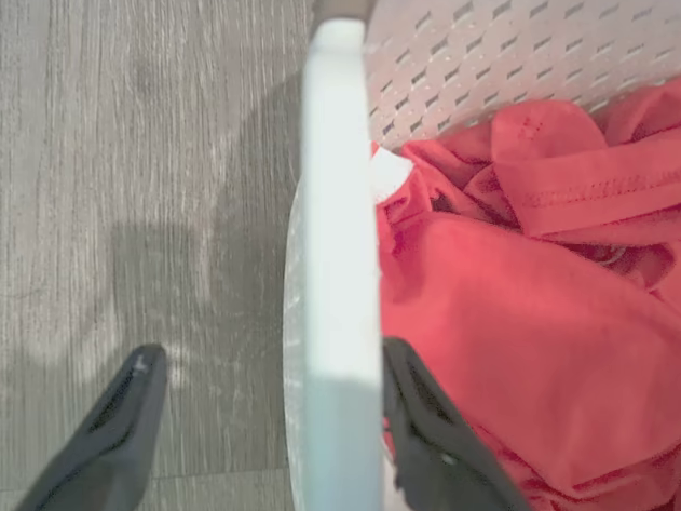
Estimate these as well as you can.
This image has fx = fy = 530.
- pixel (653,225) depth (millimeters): 203
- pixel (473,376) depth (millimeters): 186
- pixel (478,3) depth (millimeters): 159
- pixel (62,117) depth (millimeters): 224
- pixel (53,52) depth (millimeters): 228
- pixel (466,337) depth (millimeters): 189
